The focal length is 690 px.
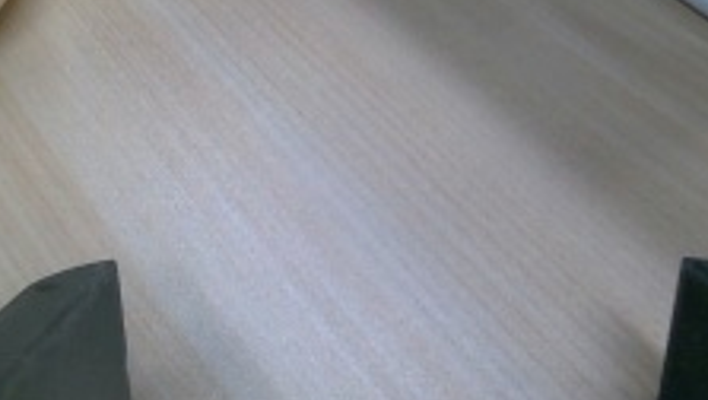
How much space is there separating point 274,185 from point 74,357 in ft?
0.18

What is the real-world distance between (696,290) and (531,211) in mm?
39

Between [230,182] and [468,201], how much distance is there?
0.04m

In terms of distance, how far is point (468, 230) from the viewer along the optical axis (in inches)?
4.59

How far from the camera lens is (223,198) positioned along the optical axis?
119mm

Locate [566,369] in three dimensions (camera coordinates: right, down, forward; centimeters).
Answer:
(3.2, 2.6, 10.3)

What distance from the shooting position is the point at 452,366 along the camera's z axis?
103mm

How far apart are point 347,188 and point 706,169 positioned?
64 millimetres

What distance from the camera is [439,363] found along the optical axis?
0.10m

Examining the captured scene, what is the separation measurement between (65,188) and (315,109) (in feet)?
0.15

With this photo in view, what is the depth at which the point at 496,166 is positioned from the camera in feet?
0.41

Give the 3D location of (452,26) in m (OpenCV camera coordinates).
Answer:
(0.020, -0.035, 0.143)

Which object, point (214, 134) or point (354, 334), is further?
point (214, 134)

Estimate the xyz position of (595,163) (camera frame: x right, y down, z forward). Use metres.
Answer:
(0.043, -0.006, 0.125)

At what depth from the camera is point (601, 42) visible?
0.14 m

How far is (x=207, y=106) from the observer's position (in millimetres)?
131

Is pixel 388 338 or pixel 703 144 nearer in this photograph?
pixel 388 338

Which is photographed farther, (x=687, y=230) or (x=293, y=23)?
(x=293, y=23)

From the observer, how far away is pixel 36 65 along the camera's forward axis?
136mm

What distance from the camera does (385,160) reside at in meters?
0.12

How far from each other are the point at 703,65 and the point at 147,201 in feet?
0.36
